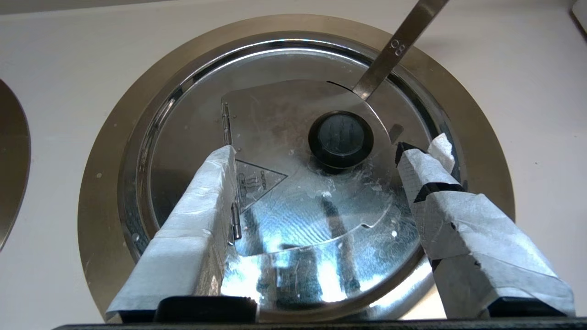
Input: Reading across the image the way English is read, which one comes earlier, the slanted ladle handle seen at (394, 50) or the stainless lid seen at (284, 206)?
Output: the stainless lid
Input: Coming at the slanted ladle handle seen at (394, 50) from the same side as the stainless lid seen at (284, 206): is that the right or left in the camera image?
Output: left
